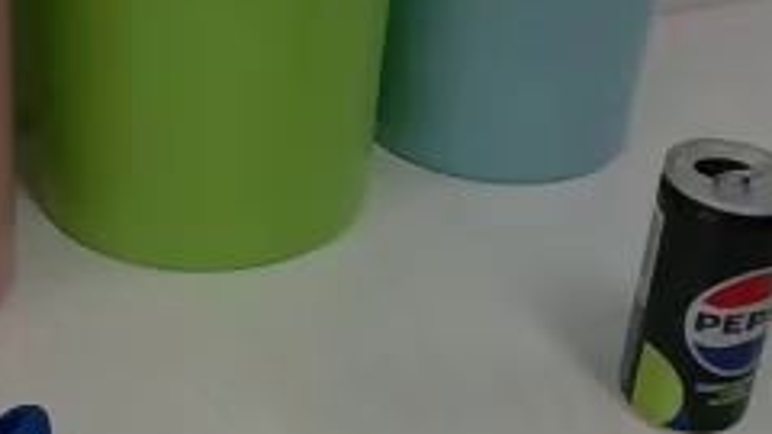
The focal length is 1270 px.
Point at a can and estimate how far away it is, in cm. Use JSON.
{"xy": [712, 287], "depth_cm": 42.6}
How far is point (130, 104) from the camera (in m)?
0.481
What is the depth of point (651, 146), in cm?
67.3
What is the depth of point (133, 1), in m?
0.461
